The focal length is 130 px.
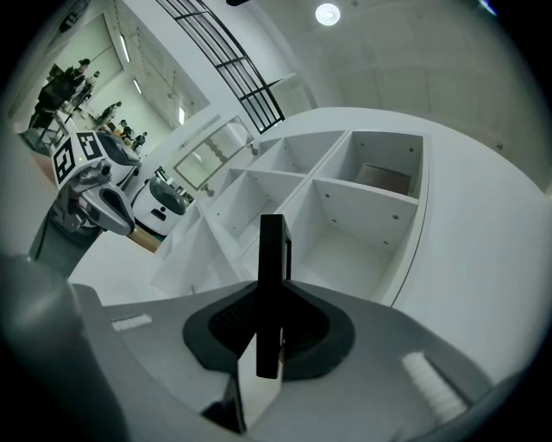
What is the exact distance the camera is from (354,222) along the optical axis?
0.397m

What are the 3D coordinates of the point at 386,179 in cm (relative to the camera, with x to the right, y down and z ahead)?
(29.3, -10.4, 27.5)

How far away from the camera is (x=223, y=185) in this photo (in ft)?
2.967

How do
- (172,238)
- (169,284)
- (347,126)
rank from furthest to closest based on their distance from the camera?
(347,126), (172,238), (169,284)

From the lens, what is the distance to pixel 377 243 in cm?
37.8

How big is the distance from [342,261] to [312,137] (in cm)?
63.0

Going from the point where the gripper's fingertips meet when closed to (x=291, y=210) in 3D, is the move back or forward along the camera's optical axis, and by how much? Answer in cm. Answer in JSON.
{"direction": "forward", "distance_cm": 25.7}

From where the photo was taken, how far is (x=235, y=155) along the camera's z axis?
0.885 meters

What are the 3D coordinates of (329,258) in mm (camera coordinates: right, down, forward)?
(202, 150, 460)

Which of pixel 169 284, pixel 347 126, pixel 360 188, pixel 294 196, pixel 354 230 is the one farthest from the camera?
pixel 347 126

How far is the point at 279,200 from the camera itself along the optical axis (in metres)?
0.730

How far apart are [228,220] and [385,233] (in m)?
0.706

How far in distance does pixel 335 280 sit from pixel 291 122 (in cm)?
251.4

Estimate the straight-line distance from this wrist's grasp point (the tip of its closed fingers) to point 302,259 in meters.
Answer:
0.411

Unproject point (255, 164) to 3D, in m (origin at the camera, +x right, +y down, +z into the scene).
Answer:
(-0.110, -0.306, 0.700)

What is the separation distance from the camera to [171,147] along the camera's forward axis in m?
1.498

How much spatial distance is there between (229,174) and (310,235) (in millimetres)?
743

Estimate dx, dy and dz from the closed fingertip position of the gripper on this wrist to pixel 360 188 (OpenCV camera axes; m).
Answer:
(0.211, -0.126, 0.172)

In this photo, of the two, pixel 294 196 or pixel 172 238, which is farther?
pixel 172 238

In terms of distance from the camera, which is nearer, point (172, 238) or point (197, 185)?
point (172, 238)

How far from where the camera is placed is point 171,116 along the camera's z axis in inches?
91.95

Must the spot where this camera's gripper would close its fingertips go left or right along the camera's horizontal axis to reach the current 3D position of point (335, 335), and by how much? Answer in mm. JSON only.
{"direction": "right", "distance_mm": 33}

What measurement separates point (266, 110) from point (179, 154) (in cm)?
258.0

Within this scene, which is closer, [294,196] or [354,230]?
[294,196]

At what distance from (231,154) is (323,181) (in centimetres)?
76.9

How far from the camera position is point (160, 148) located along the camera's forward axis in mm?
1406

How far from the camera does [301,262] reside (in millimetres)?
492
